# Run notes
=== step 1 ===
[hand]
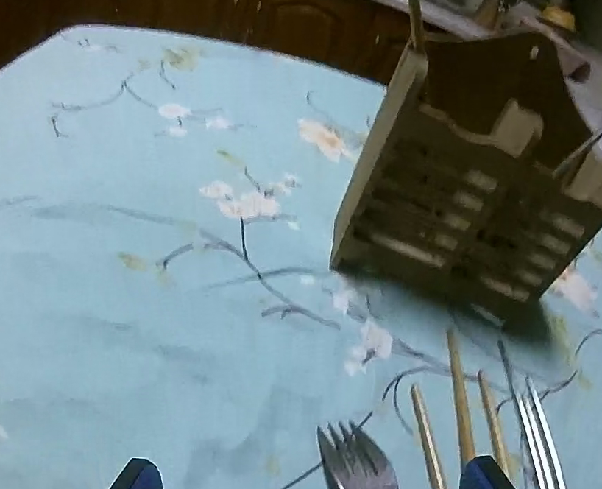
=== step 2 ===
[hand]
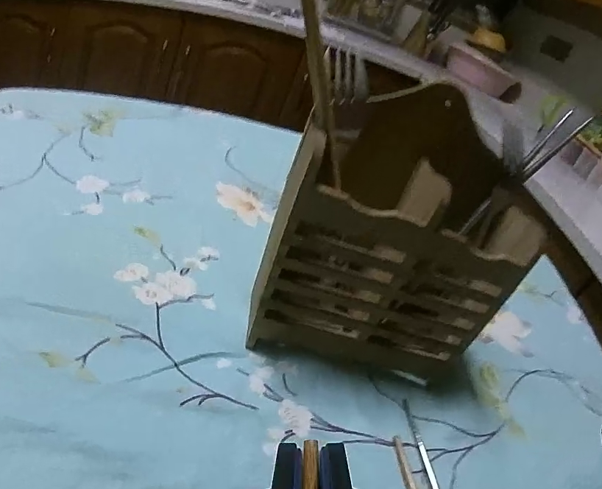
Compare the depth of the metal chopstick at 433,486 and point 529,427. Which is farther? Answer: point 529,427
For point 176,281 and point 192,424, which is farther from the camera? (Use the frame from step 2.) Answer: point 176,281
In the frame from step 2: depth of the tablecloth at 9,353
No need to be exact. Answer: 8 inches
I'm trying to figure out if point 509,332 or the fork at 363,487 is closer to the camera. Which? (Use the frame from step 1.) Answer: the fork at 363,487
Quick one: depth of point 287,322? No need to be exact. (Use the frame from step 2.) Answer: 11 inches
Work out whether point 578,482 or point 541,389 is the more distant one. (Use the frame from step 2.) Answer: point 541,389
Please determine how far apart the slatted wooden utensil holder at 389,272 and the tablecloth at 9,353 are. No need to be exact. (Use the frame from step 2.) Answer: 9 inches
